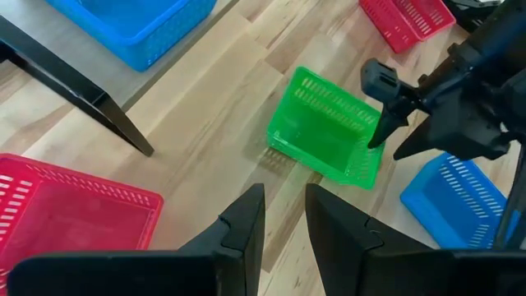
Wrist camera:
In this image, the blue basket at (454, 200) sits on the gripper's right.
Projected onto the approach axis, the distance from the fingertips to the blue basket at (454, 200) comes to 28 cm.
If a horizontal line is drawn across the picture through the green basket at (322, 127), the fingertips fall below it.
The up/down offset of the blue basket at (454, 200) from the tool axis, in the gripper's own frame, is 17 cm down.
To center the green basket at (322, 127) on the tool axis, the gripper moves 8 cm right and 5 cm down.
